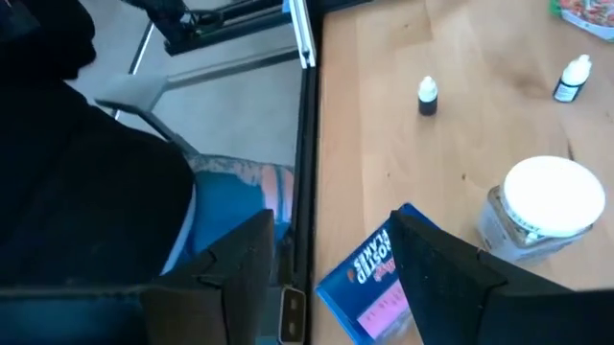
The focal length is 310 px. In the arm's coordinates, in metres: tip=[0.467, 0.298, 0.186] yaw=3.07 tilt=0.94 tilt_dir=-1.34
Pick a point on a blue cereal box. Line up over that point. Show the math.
Blue cereal box: pixel (369, 282)
Where the gripper would land: (373, 266)
Gap right in the picture ≈ -0.002 m
Gap up in the picture ≈ -0.008 m
Picture right, in the arm's axes = (cos(yaw), sin(yaw)) = (cos(3.07), sin(3.07)) = (-0.997, 0.072)
Picture up, in the arm's axes = (-sin(yaw), cos(yaw)) = (-0.072, -0.997)
Move = gap right · picture right + gap up · picture up = -0.002 · (-0.997, 0.072) + (-0.008) · (-0.072, -0.997) = (0.003, 0.008) m
Goal = tip + move = (0.467, 0.298) + (0.003, 0.008) = (0.470, 0.306) m
Distance to move = √(0.003² + 0.008²) = 0.009 m
Lined up to begin with (within 0.02 m)? 0.009 < 0.02, so yes
